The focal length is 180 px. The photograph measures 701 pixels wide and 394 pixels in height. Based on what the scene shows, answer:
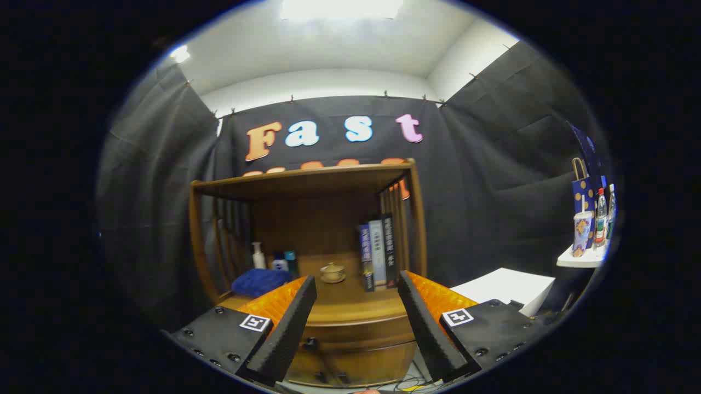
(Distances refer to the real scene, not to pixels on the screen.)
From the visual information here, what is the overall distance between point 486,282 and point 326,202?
833 millimetres

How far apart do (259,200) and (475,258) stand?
4.719 ft

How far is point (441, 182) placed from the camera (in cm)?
121.2

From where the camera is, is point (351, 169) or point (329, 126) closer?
point (351, 169)

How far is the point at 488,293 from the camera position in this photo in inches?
19.05

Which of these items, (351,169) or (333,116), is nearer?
(351,169)

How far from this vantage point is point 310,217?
69.6 cm

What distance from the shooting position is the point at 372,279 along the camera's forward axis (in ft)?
1.572

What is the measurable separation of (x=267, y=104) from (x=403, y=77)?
1.695 meters

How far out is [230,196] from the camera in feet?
1.687

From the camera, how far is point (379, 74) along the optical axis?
1663 millimetres

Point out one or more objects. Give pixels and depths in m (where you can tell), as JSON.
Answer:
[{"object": "white shelf", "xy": [580, 258]}, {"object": "small teapot", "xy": [332, 272], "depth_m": 0.574}, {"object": "white box", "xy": [506, 287]}, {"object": "wooden cabinet", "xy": [328, 186], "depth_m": 0.529}, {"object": "small dark knob", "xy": [310, 343]}, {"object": "blue cloth", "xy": [258, 282], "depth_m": 0.467}]

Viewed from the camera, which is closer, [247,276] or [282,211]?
[247,276]

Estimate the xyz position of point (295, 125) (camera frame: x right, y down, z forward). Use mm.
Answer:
(-531, -800, 1389)

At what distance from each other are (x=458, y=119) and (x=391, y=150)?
74.6 centimetres

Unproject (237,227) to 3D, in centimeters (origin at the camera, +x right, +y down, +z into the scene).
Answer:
(-45.5, 10.3, 58.2)

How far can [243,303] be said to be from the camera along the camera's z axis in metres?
0.383

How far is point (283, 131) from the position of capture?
1.376m
